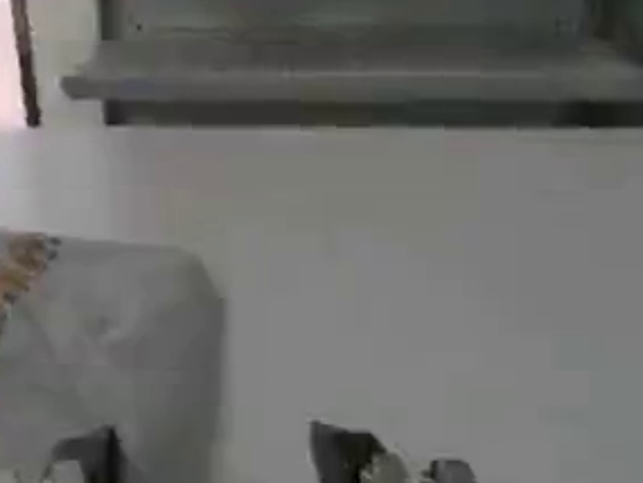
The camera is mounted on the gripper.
(1) closer one? the spot at pixel x=395, y=387 / the spot at pixel x=159, y=208
Format: JSON
Solution: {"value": "spot at pixel x=395, y=387"}
(2) How far away does the spot at pixel x=66, y=409 sit from the point where this was shot? Measure in centimetres. Format: JSON
Solution: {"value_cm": 25.3}
(3) Report the depth value at the spot at pixel x=104, y=192. Measure in centimetres. Format: JSON
Solution: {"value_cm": 48.8}
(4) Guess how far the spot at pixel x=508, y=362 is from the lens. Measure in centimetres. Format: JSON
Solution: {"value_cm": 31.6}
(5) Work out how far the spot at pixel x=488, y=262 is from the camera's viewpoint. Measure in centimetres. Format: JSON
Solution: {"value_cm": 40.6}
